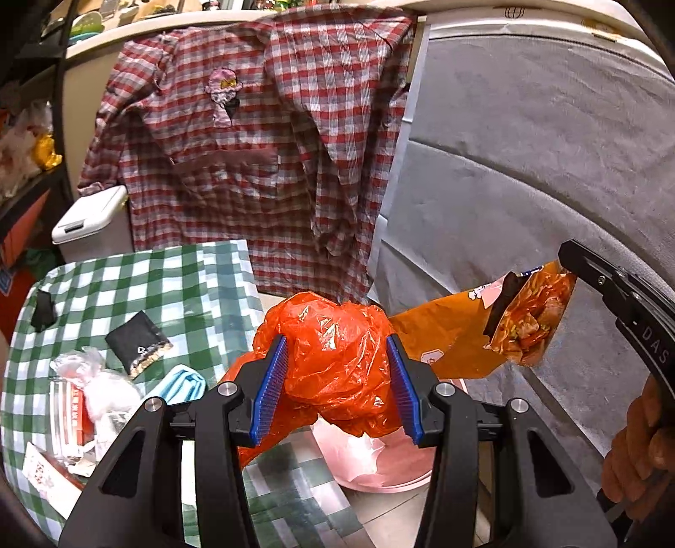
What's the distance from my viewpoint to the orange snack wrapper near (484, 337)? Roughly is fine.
16 centimetres.
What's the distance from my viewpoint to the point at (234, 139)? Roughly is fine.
52 centimetres.
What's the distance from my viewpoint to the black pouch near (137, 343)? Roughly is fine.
24 centimetres.
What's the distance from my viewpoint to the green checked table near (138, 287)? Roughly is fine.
31 centimetres.
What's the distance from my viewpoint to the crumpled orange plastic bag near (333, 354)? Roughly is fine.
10 centimetres.
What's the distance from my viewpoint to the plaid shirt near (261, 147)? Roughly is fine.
52 centimetres.
